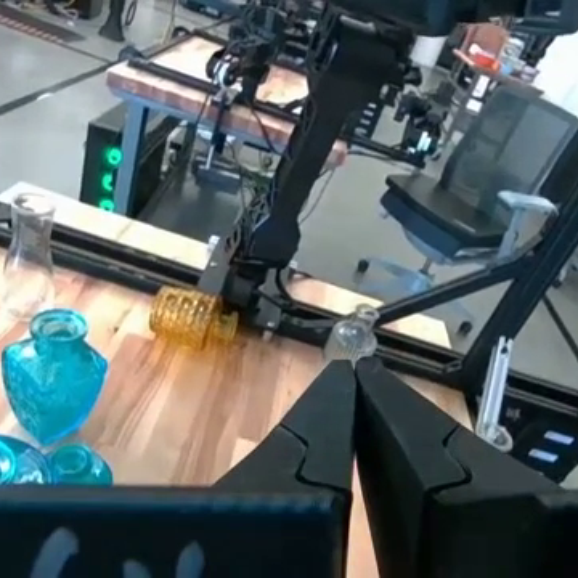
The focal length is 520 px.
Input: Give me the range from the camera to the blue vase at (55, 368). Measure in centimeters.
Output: Close to 44.8 cm.
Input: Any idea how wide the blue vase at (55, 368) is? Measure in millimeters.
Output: Roughly 84 mm.
